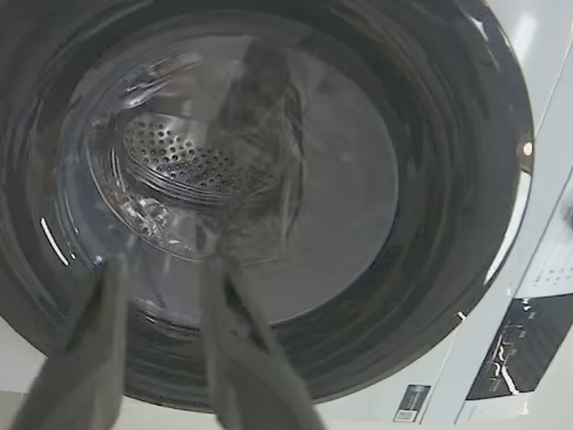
Tell me the distance between the camera and the spot at pixel (209, 7). Answer: Around 383 millimetres.
Find the depth of the spot at pixel (185, 358). Answer: 555 millimetres or so.
Do you think the spot at pixel (386, 368) or the spot at pixel (301, 19) is closer to the camera? Answer: I'd say the spot at pixel (301, 19).
What's the camera depth reading for the spot at pixel (262, 33)? Answer: I'd estimate 404 millimetres.
How much depth separates the spot at pixel (20, 135) from the spot at pixel (387, 394)? Answer: 239 millimetres.
I want to know how far the spot at pixel (301, 19) is from the spot at pixel (386, 368). Answer: About 345 millimetres.
what's the real distance the spot at pixel (20, 135) to the spot at pixel (262, 33) Answer: Best guess: 219 millimetres.
Distance of the spot at pixel (209, 7) relative to the spot at pixel (185, 358)? Answer: About 350 millimetres.
